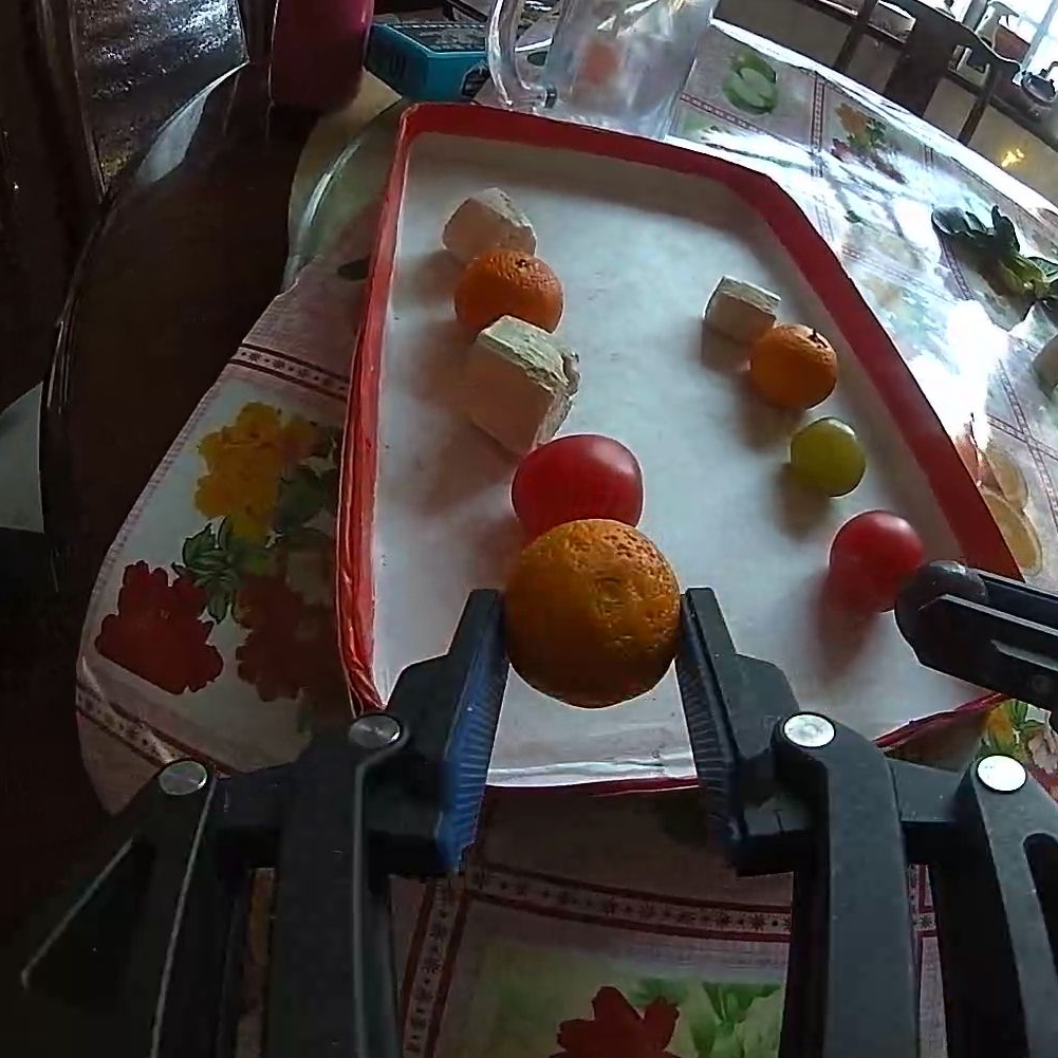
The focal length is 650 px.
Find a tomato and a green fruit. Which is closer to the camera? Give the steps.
Tomato: pixel (582, 474), depth ~ 16.5 cm
Green fruit: pixel (830, 459), depth ~ 21.2 cm
Compare the depths: 16.5 < 21.2
Closer to the camera: tomato
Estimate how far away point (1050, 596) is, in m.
0.147
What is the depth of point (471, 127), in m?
0.301
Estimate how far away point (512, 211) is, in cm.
23.9
